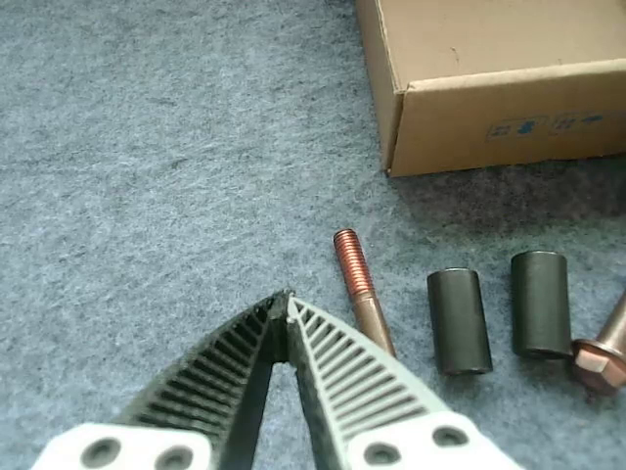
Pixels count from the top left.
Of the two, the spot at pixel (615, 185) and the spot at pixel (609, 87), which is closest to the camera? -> the spot at pixel (609, 87)
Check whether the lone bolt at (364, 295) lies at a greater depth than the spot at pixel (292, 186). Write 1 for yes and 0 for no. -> 0
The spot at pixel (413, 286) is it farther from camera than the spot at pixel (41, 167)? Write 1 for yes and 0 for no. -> 0
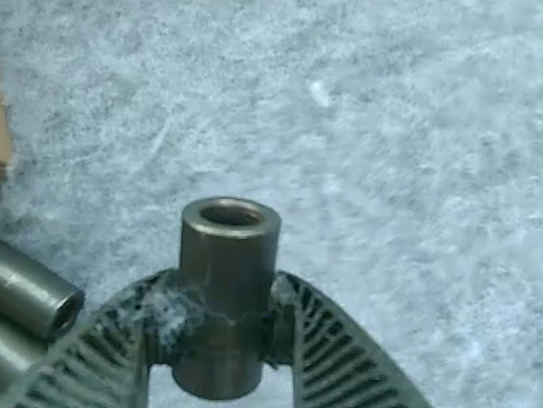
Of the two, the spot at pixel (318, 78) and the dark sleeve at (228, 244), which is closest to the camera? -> the dark sleeve at (228, 244)
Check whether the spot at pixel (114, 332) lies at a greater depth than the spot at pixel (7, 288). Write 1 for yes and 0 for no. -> 0
